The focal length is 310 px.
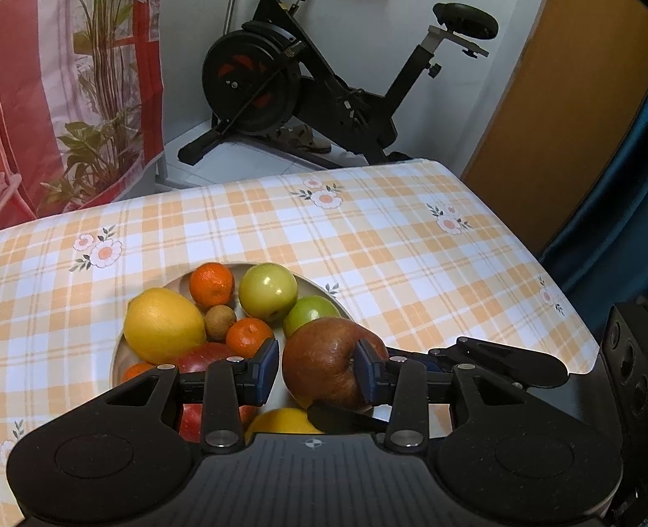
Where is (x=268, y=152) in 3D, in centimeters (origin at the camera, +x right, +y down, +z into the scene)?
(-24.2, -49.5, 132.2)

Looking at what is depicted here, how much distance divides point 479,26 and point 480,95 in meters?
0.453

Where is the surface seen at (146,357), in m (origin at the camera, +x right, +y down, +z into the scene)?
(-0.123, 0.065, 0.186)

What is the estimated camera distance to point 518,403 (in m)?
0.067

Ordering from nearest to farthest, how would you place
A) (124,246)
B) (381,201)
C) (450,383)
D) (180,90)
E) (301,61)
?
(450,383) < (124,246) < (381,201) < (301,61) < (180,90)

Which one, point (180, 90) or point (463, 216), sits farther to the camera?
point (180, 90)

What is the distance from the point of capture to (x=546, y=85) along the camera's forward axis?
0.486 metres

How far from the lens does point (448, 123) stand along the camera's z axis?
46.14 inches

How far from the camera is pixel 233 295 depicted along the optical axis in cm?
26.3

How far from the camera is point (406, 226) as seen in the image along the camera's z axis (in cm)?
38.7

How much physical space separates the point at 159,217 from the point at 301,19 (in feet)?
4.159

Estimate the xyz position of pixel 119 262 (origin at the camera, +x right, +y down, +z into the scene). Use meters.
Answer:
(-0.206, -0.003, 0.269)

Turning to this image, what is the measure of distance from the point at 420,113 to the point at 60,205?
4.314 feet

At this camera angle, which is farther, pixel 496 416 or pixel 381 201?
pixel 381 201

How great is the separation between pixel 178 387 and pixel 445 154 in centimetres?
142.7

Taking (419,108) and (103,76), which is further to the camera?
(419,108)

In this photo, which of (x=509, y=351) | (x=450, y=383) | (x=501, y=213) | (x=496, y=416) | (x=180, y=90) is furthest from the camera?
(x=180, y=90)

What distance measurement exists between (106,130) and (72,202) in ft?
0.634

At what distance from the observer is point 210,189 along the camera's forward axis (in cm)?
36.7

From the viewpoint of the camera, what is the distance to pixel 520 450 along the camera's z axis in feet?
0.162

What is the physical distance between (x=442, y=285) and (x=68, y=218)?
0.459 meters

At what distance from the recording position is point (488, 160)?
67.7 centimetres

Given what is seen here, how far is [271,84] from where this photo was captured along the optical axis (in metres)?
1.049
